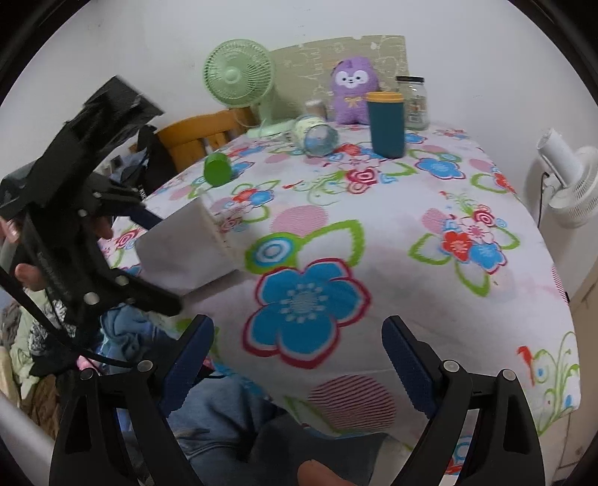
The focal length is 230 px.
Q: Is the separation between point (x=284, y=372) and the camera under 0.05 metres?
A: no
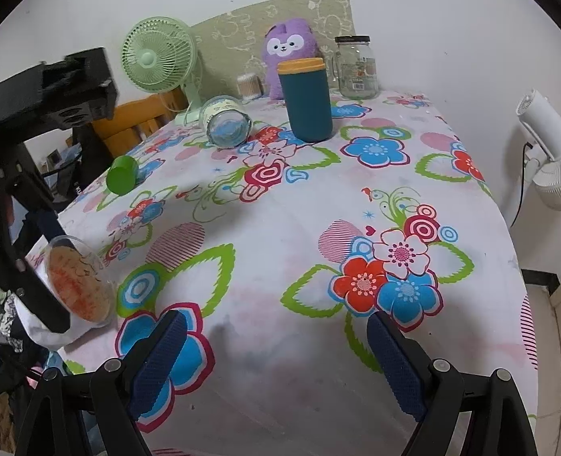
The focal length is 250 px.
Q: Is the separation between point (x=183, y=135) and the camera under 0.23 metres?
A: no
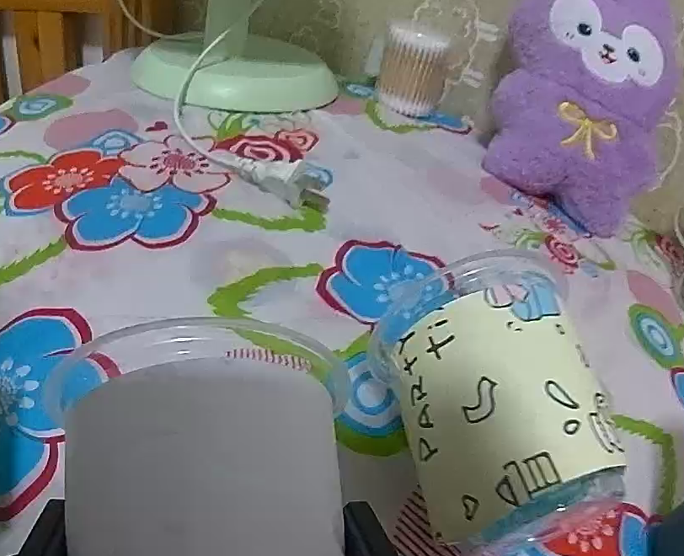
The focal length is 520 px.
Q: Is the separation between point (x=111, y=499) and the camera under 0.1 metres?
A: yes
